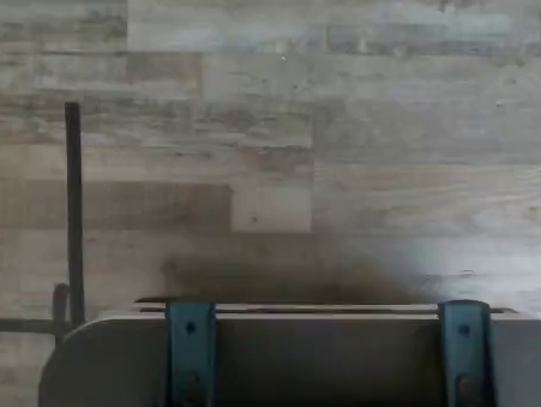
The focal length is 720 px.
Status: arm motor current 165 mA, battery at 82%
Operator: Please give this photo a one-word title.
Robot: Floorboards
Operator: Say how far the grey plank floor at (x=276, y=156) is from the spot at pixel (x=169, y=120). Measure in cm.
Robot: ~15 cm
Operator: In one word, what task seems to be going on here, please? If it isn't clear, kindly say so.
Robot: Unclear
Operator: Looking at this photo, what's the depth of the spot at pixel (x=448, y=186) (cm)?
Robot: ~97 cm
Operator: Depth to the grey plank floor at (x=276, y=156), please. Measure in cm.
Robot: ~97 cm
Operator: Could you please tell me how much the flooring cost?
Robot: Can't tell from the photo
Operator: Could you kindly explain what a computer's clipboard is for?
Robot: It temporarily holds copied or cut data so that it can be pasted elsewhere.
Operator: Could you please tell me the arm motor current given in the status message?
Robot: 165 mA
